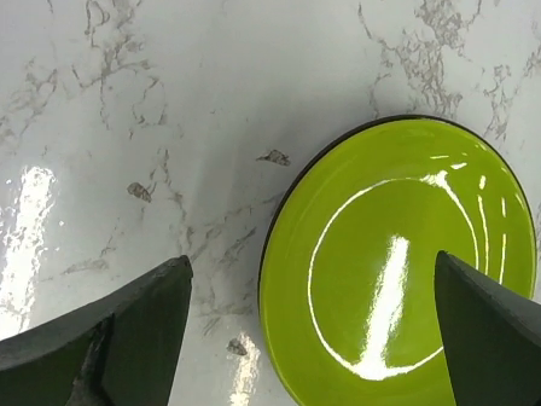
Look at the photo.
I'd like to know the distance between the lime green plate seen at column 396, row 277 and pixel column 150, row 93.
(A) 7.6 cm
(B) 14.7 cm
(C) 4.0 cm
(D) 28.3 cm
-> B
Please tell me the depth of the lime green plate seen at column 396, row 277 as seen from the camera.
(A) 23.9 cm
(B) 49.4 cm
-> A
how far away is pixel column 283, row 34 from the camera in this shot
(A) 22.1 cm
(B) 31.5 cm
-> A
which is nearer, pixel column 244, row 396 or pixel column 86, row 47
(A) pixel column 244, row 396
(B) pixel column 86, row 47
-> B
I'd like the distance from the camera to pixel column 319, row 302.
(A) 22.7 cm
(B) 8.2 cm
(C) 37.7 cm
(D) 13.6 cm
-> A
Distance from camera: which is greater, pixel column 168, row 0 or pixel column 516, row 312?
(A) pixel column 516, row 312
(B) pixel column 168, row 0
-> B
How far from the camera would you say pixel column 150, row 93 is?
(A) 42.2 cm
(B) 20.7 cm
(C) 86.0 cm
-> B
